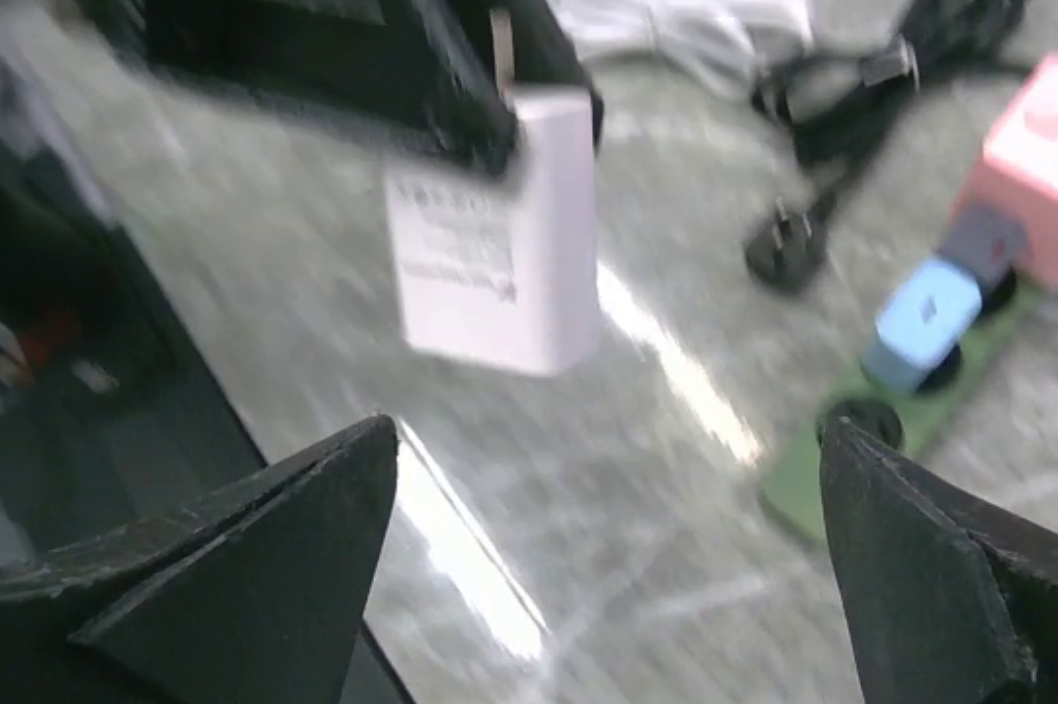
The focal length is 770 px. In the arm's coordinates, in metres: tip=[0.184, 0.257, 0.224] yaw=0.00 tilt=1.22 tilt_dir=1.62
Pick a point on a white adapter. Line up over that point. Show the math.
White adapter: at (495, 259)
Where the gripper would land: (686, 540)
Error right in the picture ≈ -0.024 m
Error up in the picture ≈ 0.038 m
Picture right, in the arm's axes = (cos(yaw), sin(yaw)) = (cos(0.00), sin(0.00)) = (1.000, 0.000)
Picture up, in the arm's axes = (-sin(yaw), cos(yaw)) = (0.000, 1.000)
Move = error right × picture right + error up × picture up = -0.024 × (1.000, 0.000) + 0.038 × (0.000, 1.000) = (-0.024, 0.038) m
New position = tip + move = (0.184, 0.257) + (-0.024, 0.038) = (0.160, 0.295) m
Length of the move = √((-0.024)² + 0.038²) = 0.045 m
Already lined up (within 0.02 m)? 0.045 ≥ 0.02, so no
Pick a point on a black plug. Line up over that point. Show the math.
Black plug: at (787, 247)
Where the gripper would land: (686, 540)
Error right in the picture ≈ 0.053 m
Error up in the picture ≈ 0.139 m
Picture right, in the arm's axes = (cos(yaw), sin(yaw)) = (cos(0.00), sin(0.00)) = (1.000, 0.000)
Picture up, in the arm's axes = (-sin(yaw), cos(yaw)) = (0.000, 1.000)
Move = error right × picture right + error up × picture up = 0.053 × (1.000, 0.000) + 0.139 × (0.000, 1.000) = (0.053, 0.139) m
New position = tip + move = (0.184, 0.257) + (0.053, 0.139) = (0.237, 0.396) m
Length of the move = √(0.053² + 0.139²) = 0.149 m
Already lined up (within 0.02 m)? 0.149 ≥ 0.02, so no
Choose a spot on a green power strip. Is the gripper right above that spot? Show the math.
Green power strip: at (793, 482)
Where the gripper would land: (686, 540)
Error right in the picture ≈ 0.048 m
Error up in the picture ≈ 0.022 m
Picture right, in the arm's axes = (cos(yaw), sin(yaw)) = (cos(0.00), sin(0.00)) = (1.000, 0.000)
Picture up, in the arm's axes = (-sin(yaw), cos(yaw)) = (0.000, 1.000)
Move = error right × picture right + error up × picture up = 0.048 × (1.000, 0.000) + 0.022 × (0.000, 1.000) = (0.048, 0.022) m
New position = tip + move = (0.184, 0.257) + (0.048, 0.022) = (0.232, 0.279) m
Length of the move = √(0.048² + 0.022²) = 0.053 m
Lined up (within 0.02 m)? 0.053 ≥ 0.02, so no
